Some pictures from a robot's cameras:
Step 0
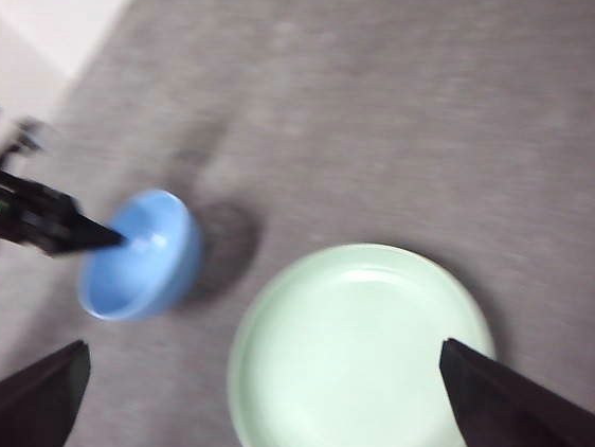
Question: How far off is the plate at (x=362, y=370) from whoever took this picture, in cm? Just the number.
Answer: 37.1

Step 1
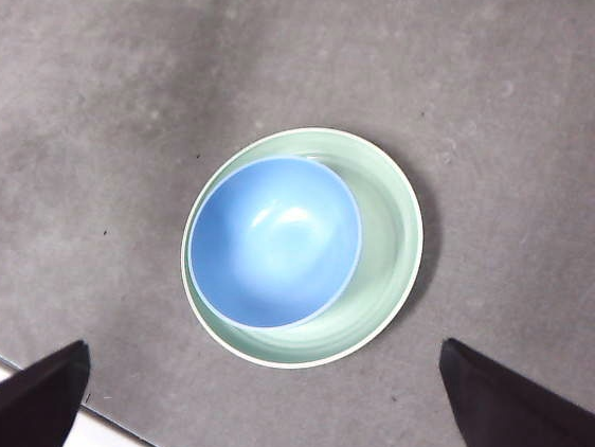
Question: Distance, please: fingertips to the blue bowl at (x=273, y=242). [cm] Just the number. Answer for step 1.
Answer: 29.1

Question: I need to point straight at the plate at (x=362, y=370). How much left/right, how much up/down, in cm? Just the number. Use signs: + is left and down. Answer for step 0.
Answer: -7.6, 15.6

